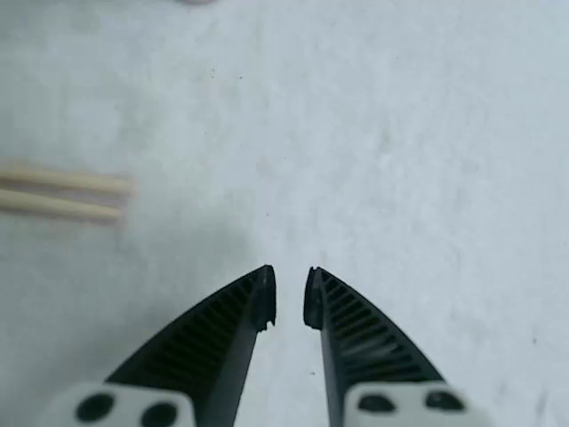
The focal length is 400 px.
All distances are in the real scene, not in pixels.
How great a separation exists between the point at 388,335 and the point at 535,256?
0.13m

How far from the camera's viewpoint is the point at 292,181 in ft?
0.52

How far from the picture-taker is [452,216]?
18.1cm

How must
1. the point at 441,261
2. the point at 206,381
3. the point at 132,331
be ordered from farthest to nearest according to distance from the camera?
the point at 441,261 → the point at 132,331 → the point at 206,381

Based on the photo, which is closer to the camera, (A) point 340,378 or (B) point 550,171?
(A) point 340,378

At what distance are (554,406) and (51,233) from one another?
8.48 inches

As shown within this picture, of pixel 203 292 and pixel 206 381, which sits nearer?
pixel 206 381

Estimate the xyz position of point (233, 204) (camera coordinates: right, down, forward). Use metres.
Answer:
(-0.023, -0.004, 0.148)

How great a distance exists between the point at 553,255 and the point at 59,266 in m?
0.21

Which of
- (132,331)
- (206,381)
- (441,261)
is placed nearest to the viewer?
(206,381)

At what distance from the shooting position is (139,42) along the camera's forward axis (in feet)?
0.49

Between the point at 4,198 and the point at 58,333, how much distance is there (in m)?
0.04

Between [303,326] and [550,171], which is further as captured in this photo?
[550,171]

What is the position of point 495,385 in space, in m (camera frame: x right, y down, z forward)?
(0.085, 0.073, 0.171)

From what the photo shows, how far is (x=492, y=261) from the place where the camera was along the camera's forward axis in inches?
7.23

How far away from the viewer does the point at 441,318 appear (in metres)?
0.17

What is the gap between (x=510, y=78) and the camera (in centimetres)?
21.2

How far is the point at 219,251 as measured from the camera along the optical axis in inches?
5.62

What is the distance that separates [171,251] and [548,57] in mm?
230

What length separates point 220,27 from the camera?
16.1cm

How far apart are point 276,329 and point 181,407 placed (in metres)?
0.07

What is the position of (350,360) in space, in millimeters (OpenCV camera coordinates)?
(12, 32, 88)

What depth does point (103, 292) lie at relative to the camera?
5.04 inches
